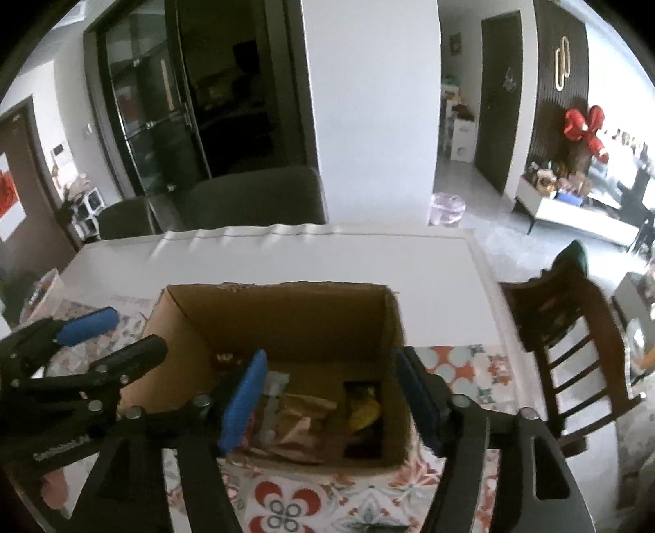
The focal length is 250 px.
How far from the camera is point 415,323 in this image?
0.353m

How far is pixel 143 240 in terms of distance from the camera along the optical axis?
614 millimetres

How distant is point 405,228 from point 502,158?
98.26 inches

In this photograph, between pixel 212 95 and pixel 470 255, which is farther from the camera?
pixel 212 95

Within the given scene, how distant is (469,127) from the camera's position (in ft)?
7.835

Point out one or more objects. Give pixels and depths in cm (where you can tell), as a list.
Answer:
- yellow-wrapped snack (362,409): 24.3 cm
- wooden chair (573,349)

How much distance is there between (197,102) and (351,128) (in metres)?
0.949

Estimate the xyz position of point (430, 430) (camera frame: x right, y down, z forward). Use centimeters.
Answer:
(3.4, 5.0, 7.1)

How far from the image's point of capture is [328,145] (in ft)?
3.594

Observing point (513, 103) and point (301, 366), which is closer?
point (301, 366)

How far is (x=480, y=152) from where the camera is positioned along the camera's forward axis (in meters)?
2.434

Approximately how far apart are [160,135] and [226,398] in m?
1.818

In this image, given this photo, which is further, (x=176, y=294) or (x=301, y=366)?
(x=301, y=366)

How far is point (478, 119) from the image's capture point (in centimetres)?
226.5

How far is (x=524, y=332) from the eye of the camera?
0.448 meters

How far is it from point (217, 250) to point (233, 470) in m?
0.445

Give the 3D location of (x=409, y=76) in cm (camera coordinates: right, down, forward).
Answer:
(34.3, -90.3, 79.6)

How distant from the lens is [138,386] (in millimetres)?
165
